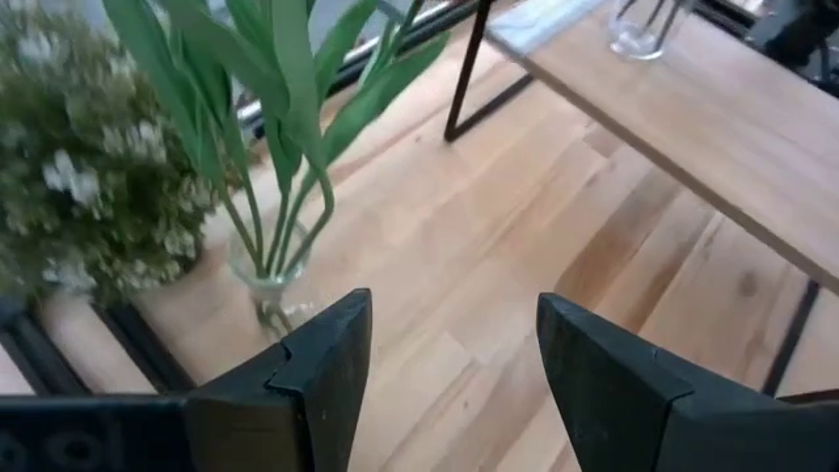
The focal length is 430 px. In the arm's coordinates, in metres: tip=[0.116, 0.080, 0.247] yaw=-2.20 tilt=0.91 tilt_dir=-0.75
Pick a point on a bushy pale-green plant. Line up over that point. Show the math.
Bushy pale-green plant: at (79, 197)
Going straight down, the gripper lands at: (385, 440)
Error right in the image ≈ -0.159 m
Error up in the image ≈ 0.077 m
Image right, in the arm's axes = (cos(yaw), sin(yaw)) = (cos(-2.20), sin(-2.20)) = (-0.589, -0.808)
Image up, in the arm's axes = (-sin(yaw), cos(yaw)) = (0.808, -0.589)
Move = error right × image right + error up × image up = -0.159 × (-0.589, -0.808) + 0.077 × (0.808, -0.589) = (0.156, 0.083) m
Goal = tip + move = (0.116, 0.080) + (0.156, 0.083) = (0.272, 0.163) m
Distance to move = √(0.156² + 0.083²) = 0.177 m
Already lined up (within 0.02 m)? 0.177 ≥ 0.02, so no
